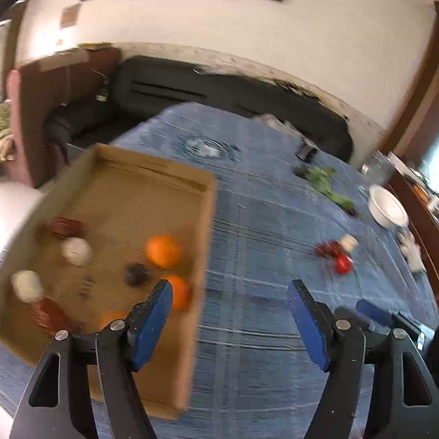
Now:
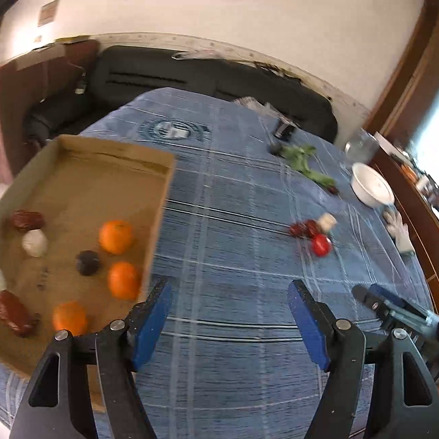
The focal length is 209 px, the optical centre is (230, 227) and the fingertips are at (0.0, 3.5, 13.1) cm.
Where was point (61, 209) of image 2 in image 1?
[102, 219]
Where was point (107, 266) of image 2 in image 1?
[155, 278]
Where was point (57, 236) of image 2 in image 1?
[101, 246]
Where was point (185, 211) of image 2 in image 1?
[223, 229]
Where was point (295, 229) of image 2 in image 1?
[321, 248]
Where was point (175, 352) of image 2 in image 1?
[218, 359]
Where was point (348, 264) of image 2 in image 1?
[366, 282]
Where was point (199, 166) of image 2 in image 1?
[232, 185]
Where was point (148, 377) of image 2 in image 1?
[194, 382]
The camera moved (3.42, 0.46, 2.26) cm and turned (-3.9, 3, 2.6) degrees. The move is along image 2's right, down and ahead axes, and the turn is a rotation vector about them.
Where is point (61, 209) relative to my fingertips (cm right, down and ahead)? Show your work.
Match in image 1: (102, 219)
Lens distortion: too large to triangulate
Estimated depth ≈ 19.1 cm
Right of the camera ≈ -20.6 cm
Down from the camera ≈ -2.2 cm
Offset = (right, down, depth) - fingertips = (-20.6, -2.2, 19.1) - (0.0, 3.5, 13.1) = (-20.6, -5.7, 6.0) cm
Between the fingers? no
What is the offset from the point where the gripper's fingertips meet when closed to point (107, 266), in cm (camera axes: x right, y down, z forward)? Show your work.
Match in image 1: (155, 278)
Lens distortion: too large to triangulate
Estimated depth ≈ 17.9 cm
Right of the camera ≈ -12.2 cm
Down from the camera ≈ 3.9 cm
Offset = (right, down, depth) - fingertips = (-12.2, 3.9, 17.9) - (0.0, 3.5, 13.1) = (-12.2, 0.4, 4.8) cm
Between the fingers? no
